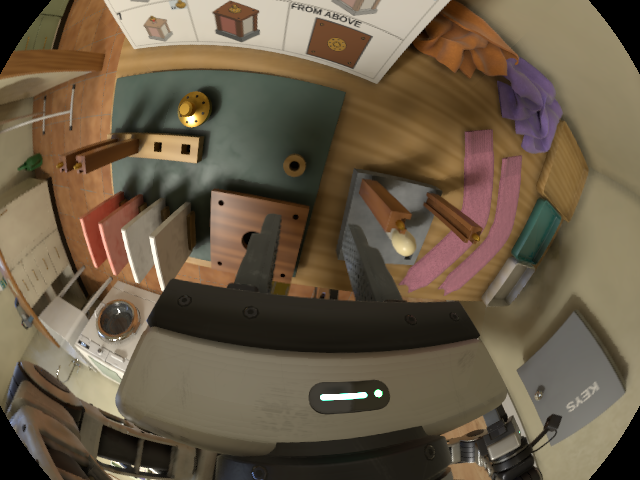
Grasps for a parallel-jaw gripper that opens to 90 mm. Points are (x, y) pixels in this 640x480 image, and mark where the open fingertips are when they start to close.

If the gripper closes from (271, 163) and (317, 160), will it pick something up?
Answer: Yes

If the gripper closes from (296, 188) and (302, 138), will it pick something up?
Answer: Yes

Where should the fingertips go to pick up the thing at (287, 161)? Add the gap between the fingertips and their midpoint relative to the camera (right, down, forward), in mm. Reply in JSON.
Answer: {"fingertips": [[277, 160], [311, 166]], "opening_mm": 52, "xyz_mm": [-37, -112, 305]}

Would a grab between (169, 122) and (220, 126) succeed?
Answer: No

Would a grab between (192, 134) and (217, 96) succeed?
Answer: No

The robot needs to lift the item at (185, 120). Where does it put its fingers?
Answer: [[185, 129], [208, 90]]

